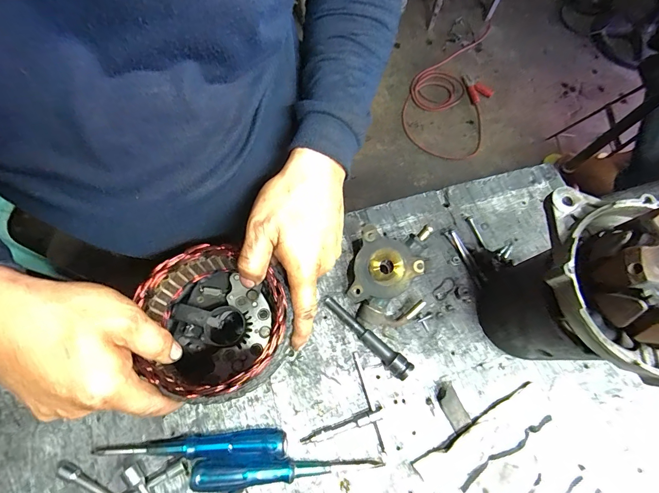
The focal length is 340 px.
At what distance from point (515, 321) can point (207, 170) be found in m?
0.336

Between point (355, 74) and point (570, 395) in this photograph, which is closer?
point (355, 74)

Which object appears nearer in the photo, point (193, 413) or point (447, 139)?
point (193, 413)

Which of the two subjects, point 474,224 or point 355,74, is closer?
point 355,74

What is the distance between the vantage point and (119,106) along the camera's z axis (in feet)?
0.727

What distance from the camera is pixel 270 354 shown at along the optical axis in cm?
27.4

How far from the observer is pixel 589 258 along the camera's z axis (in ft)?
0.877

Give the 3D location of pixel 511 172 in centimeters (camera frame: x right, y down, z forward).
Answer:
(26.6, -10.8, 49.5)

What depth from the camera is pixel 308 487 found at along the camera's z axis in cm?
36.1

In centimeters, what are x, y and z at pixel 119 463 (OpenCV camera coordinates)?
(-22.5, 23.3, 36.3)

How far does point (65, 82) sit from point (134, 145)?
0.049 meters

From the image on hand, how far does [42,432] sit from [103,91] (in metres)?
0.378

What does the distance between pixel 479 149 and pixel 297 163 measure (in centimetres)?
144.3

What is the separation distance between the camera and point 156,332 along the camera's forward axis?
261 mm

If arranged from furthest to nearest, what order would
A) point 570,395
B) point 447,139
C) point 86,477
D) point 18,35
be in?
point 447,139
point 570,395
point 86,477
point 18,35

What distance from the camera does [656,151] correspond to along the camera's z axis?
94.1 centimetres

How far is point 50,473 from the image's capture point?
0.357m

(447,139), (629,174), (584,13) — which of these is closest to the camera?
(629,174)

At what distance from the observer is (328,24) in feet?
1.008

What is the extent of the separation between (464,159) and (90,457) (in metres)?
1.543

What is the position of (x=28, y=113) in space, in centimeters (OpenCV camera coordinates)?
(-17.9, -7.9, 20.1)

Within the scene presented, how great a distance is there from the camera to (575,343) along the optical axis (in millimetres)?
290

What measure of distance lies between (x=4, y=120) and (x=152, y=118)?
0.078m
